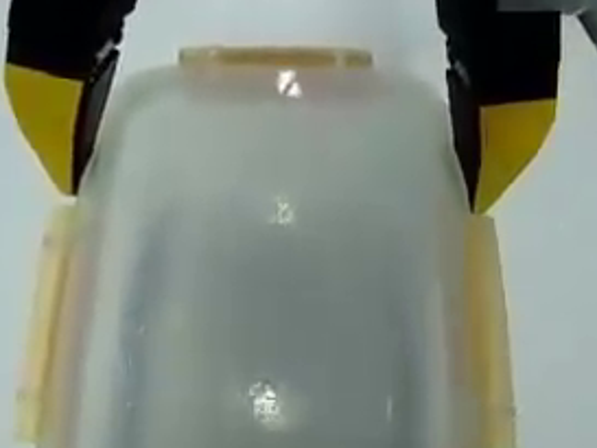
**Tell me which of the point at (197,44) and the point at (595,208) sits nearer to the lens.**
the point at (595,208)

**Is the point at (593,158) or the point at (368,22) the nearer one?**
the point at (593,158)

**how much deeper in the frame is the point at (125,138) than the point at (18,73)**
0.058 metres

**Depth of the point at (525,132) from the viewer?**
0.104 metres

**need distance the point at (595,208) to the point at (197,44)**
0.234 metres

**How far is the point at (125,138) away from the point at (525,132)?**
0.122 metres

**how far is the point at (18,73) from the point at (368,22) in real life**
0.220 metres

